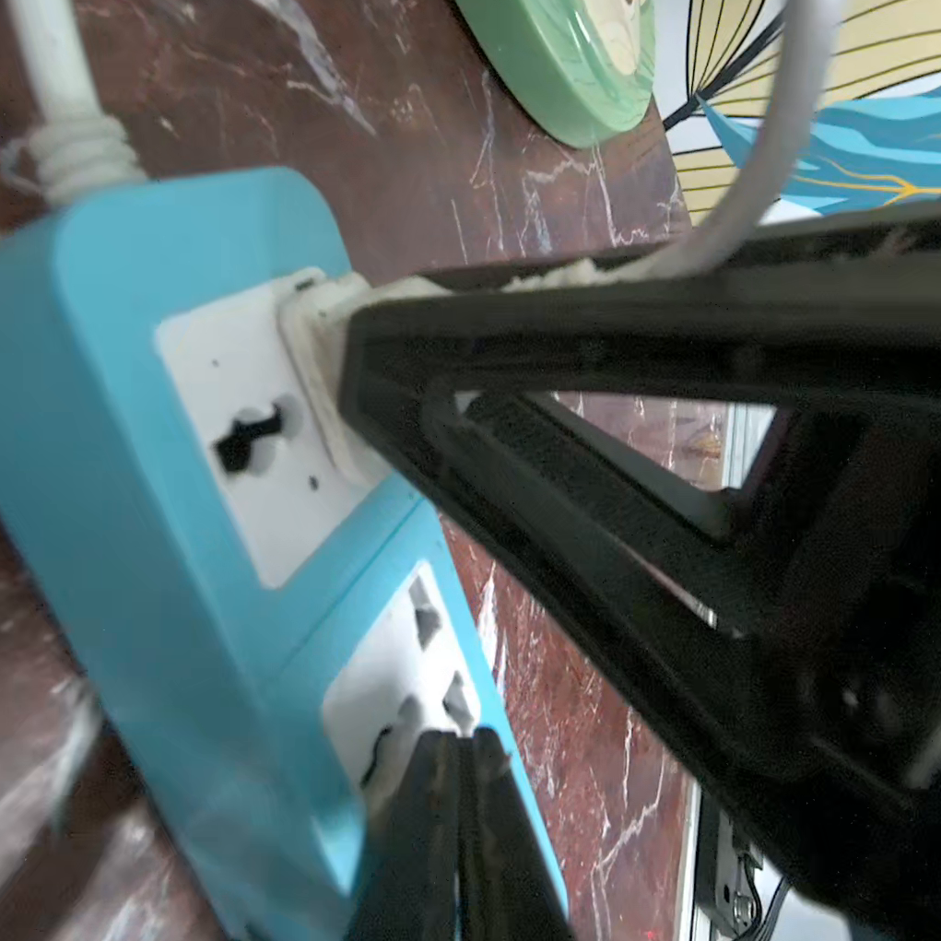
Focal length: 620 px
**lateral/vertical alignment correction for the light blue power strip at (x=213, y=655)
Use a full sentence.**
Centering the claw on the light blue power strip at (x=213, y=655) means moving it 28 millimeters to the left and 30 millimeters up.

